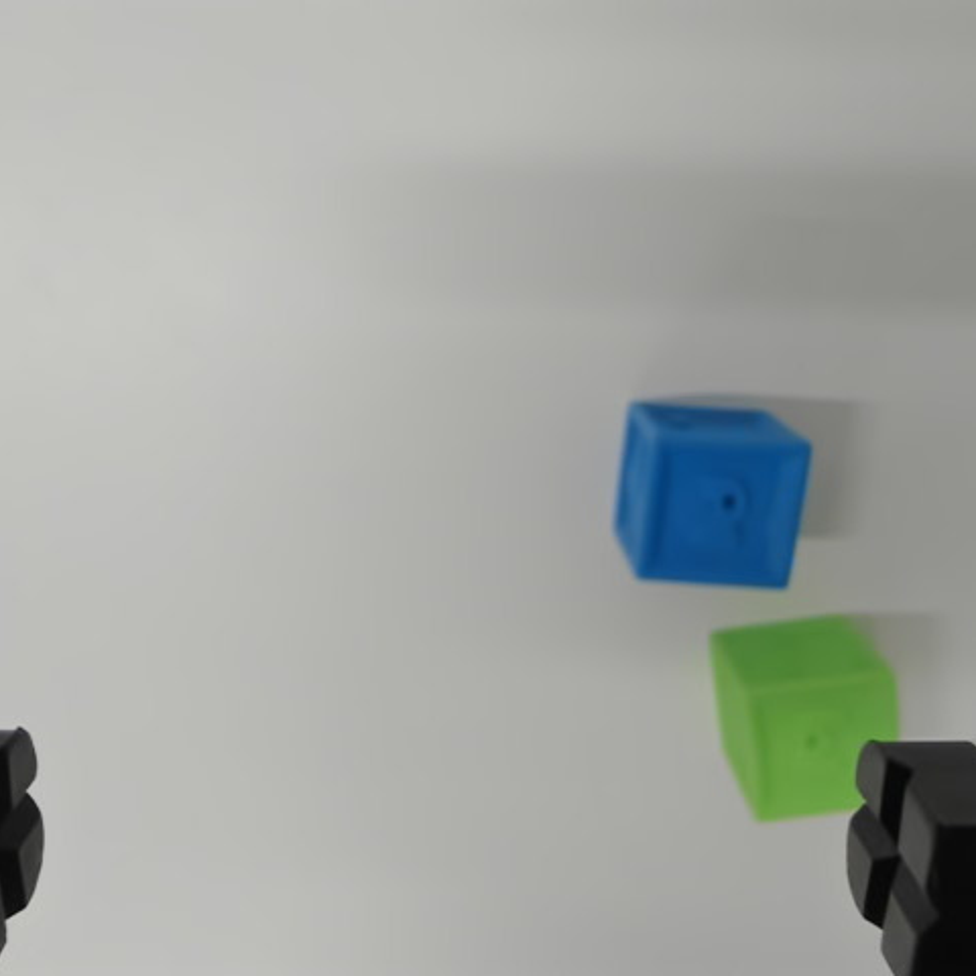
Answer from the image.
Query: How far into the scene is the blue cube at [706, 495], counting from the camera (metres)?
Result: 0.357 meters.
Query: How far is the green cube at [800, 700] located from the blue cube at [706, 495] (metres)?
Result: 0.086 meters.
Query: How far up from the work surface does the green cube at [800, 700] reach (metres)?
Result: 0.053 meters.
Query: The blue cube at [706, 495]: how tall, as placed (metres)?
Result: 0.052 meters.
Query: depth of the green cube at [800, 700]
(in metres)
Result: 0.376 meters.
